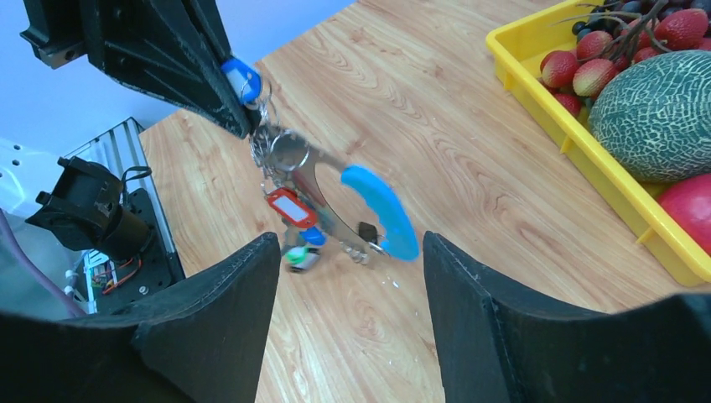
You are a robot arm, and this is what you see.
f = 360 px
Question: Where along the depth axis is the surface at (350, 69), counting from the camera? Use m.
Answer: 0.609 m.

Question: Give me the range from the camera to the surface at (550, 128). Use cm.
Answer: 42.8 cm.

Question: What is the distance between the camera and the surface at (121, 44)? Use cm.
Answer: 17.8 cm.

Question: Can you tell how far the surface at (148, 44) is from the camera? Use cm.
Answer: 18.2 cm.

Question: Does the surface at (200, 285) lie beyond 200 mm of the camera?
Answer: No.

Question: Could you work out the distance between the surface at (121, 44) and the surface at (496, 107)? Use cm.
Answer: 44.1 cm.

